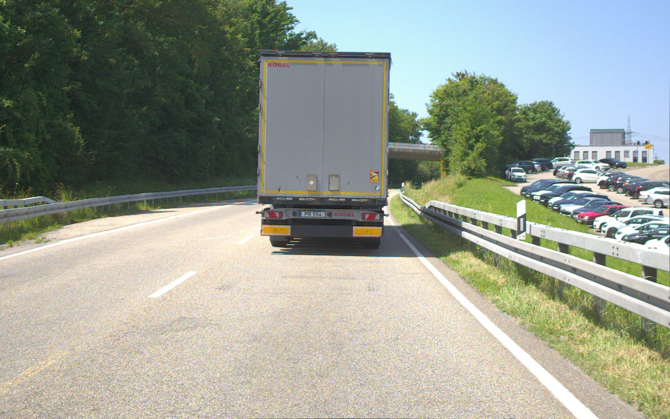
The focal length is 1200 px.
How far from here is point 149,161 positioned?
222 feet

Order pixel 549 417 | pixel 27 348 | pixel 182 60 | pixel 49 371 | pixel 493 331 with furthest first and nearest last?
pixel 182 60 → pixel 493 331 → pixel 27 348 → pixel 49 371 → pixel 549 417

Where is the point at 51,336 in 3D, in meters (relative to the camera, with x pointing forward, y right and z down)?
(11.80, -2.77, 1.29)

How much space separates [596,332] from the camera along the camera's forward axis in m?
12.0

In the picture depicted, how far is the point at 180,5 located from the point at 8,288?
50881 mm

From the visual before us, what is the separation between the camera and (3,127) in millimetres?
45431

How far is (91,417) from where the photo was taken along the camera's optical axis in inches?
310

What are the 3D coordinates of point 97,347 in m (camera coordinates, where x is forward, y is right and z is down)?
(11.12, -2.19, 1.31)

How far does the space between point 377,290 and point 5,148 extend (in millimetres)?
29660

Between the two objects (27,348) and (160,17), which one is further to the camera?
(160,17)

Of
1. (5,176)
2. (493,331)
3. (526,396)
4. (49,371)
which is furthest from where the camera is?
(5,176)

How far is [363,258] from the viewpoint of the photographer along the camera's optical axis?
24115 mm

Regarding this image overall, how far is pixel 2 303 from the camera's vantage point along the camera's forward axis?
15.0 m

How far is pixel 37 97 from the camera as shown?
47273 mm

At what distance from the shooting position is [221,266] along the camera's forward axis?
69.4 feet

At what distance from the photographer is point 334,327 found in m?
12.8

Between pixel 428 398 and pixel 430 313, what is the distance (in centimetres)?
546

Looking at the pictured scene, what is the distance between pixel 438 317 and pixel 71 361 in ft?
16.5

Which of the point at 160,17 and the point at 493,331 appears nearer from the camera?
the point at 493,331

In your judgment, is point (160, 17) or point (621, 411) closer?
point (621, 411)

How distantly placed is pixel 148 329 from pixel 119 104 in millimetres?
49185

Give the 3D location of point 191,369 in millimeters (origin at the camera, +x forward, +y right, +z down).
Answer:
(9849, -1163, 1345)

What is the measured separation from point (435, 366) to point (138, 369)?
98.9 inches
